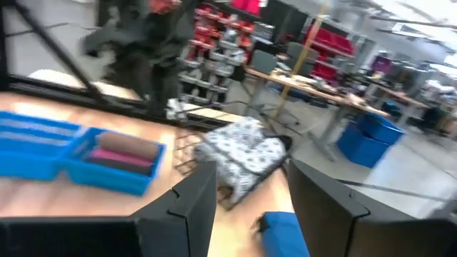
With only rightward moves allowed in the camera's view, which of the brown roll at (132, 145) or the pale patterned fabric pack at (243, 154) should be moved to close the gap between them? the brown roll
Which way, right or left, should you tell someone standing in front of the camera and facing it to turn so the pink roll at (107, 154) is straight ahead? right
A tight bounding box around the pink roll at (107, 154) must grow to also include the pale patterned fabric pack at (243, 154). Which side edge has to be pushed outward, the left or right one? right
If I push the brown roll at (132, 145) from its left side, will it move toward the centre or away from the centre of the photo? toward the centre
